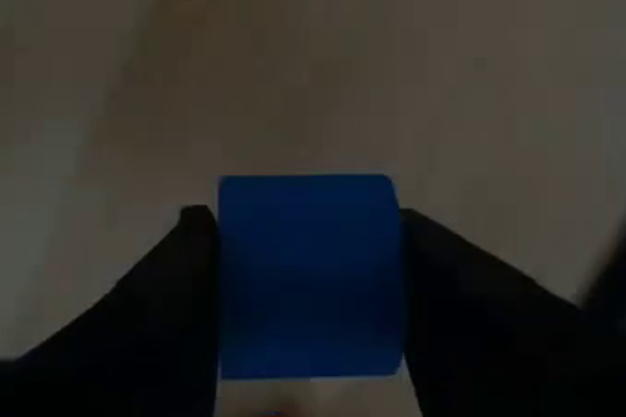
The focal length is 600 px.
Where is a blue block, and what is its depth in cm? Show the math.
Location: (314, 309)
Opposite edges: (310, 175), (314, 374)
Apparent size = sqrt((314 - 310)^2 + (374 - 175)^2) = 199 px
True size: about 3.1 cm
Depth = focal length * true size / apparent size = 600 * 3.1 / 199 = 9.3 cm
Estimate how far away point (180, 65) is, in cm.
13.7
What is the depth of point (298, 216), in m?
0.09
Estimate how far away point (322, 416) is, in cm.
17.9
